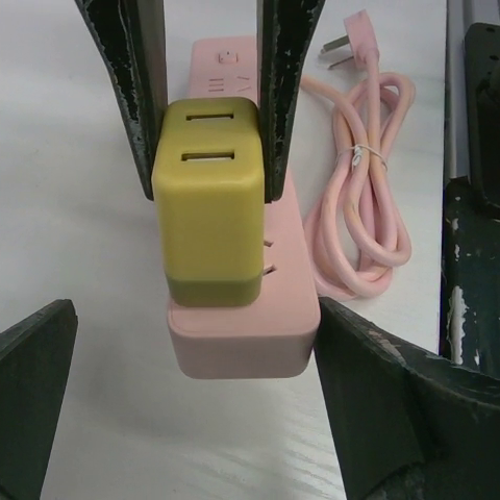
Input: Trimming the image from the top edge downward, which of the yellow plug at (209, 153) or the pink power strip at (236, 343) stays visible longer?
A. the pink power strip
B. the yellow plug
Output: A
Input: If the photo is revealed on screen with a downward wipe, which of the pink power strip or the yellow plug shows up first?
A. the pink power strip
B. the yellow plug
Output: B
